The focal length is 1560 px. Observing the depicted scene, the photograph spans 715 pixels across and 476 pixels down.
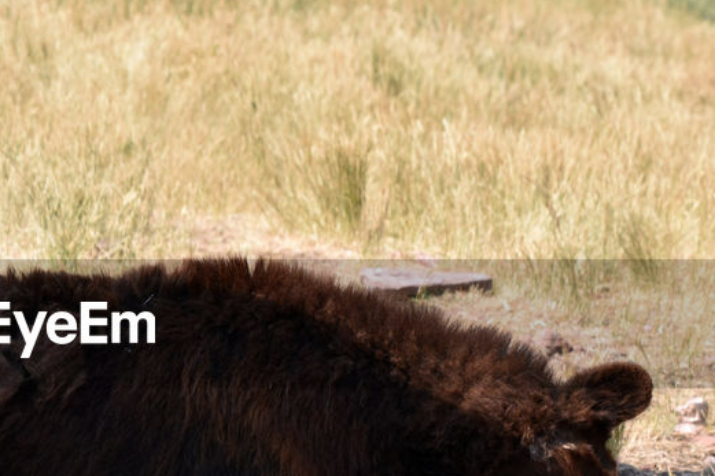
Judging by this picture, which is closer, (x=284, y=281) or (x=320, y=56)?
(x=284, y=281)

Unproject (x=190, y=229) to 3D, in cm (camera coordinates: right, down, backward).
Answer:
(-94, -5, -875)

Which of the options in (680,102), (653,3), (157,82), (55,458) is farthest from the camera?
(653,3)

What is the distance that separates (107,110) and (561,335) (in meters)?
3.87

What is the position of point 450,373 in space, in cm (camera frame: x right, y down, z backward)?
(26, 39, -447)

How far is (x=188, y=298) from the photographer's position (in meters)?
4.44

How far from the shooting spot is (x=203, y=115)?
10.6 m

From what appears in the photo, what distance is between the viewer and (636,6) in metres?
20.4

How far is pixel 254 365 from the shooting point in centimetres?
431

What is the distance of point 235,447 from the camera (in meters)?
4.25

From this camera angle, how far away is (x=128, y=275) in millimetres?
4477

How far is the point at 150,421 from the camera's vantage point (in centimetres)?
423

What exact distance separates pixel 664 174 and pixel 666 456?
390cm

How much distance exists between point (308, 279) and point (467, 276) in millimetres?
3627

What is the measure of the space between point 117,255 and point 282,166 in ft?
5.93

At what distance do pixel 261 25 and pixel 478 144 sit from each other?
4.54m

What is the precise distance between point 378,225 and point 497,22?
825cm

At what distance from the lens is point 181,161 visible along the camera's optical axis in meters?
9.50

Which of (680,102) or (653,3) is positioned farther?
(653,3)

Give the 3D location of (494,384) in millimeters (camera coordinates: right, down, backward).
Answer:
(385, 415, -4453)

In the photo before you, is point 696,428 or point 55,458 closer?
point 55,458

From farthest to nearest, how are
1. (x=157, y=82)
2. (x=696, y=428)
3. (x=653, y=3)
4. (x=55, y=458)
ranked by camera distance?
1. (x=653, y=3)
2. (x=157, y=82)
3. (x=696, y=428)
4. (x=55, y=458)

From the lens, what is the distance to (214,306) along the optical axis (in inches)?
174
